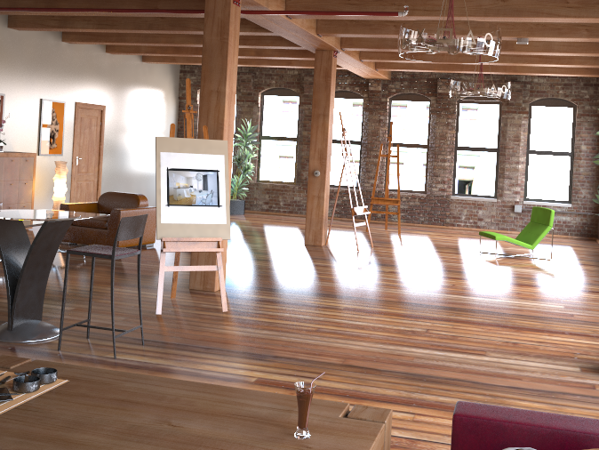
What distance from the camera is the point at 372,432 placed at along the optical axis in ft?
9.38

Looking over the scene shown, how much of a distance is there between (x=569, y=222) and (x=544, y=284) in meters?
6.61

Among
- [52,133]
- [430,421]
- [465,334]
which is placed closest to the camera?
[430,421]

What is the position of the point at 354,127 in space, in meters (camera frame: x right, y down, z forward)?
(1.21, -2.15, 17.25)

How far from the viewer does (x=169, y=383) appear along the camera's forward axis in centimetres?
330

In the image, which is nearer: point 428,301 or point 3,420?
point 3,420

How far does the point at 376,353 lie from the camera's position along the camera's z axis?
6.13 m

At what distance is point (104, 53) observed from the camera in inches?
584

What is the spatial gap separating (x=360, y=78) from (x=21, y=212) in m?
11.7

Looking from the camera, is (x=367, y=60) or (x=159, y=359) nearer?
(x=159, y=359)

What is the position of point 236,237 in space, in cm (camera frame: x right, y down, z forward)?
(-102, 20, 1297)

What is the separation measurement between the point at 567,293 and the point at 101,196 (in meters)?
6.55

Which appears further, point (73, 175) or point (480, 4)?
point (73, 175)

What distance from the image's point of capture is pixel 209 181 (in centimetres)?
741

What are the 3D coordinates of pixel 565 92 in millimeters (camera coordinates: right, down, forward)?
(5427, -2698, 15732)

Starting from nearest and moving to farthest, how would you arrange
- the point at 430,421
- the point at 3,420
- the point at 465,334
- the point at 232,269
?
the point at 3,420
the point at 430,421
the point at 465,334
the point at 232,269

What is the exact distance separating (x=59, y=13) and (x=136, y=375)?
8112 mm

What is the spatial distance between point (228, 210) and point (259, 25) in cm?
353

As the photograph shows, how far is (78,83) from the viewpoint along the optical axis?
14.1 metres

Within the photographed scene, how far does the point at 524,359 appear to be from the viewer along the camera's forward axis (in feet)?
20.2

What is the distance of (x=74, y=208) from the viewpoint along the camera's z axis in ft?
36.5

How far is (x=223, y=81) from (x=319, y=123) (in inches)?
174

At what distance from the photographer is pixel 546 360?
617cm
